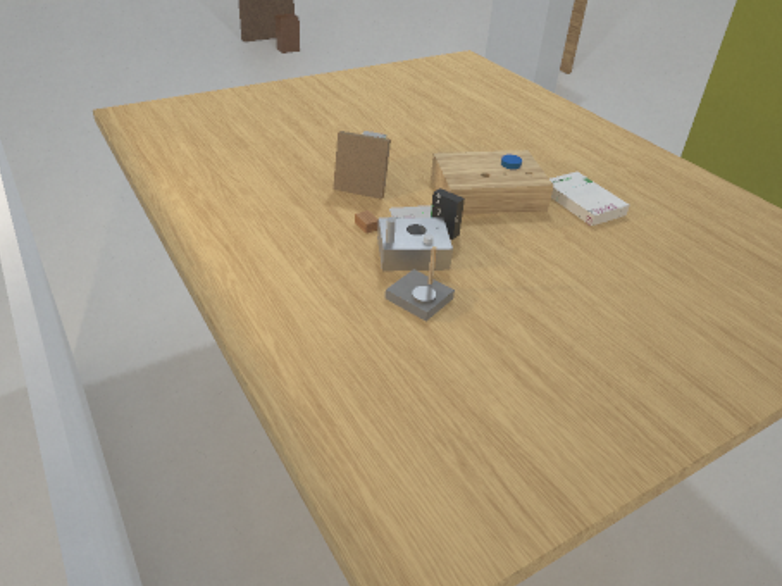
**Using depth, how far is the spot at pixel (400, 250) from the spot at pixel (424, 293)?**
9.3 centimetres

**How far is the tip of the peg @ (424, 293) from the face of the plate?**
0.7 centimetres

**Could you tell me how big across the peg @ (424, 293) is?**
3.5 centimetres

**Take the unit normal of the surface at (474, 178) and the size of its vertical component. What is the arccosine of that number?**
1 deg

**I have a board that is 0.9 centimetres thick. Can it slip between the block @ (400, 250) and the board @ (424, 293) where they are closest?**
Yes

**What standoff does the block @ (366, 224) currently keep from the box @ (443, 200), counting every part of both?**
8.6 centimetres

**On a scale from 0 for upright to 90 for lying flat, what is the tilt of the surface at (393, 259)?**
1 deg

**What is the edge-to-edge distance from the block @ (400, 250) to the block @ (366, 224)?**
2.2 centimetres

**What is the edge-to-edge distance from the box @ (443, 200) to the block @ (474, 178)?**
4.0 centimetres

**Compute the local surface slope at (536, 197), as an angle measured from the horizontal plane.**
90 deg

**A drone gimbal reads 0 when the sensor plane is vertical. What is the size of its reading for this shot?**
39 deg

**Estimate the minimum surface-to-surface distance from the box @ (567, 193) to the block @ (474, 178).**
1.3 centimetres

